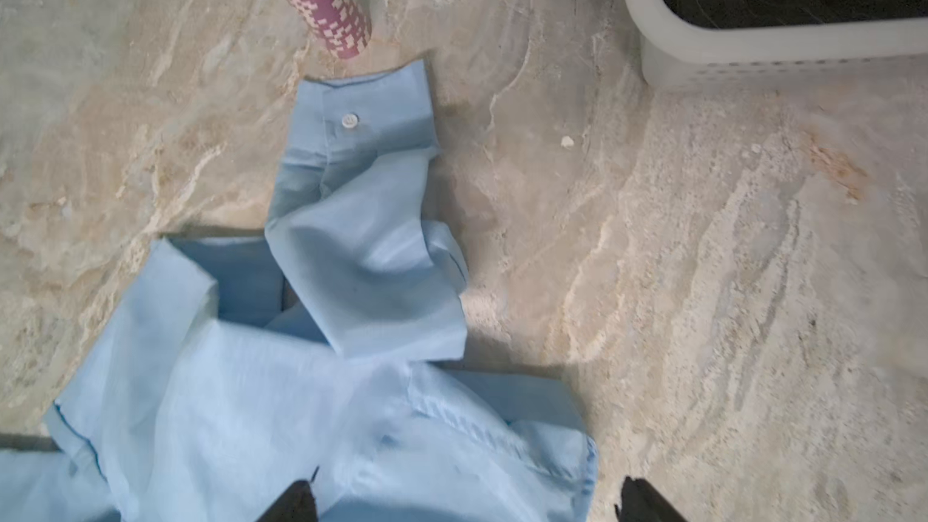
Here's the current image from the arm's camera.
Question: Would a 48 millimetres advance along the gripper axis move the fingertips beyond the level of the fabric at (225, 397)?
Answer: no

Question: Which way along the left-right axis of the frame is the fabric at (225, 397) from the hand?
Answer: left

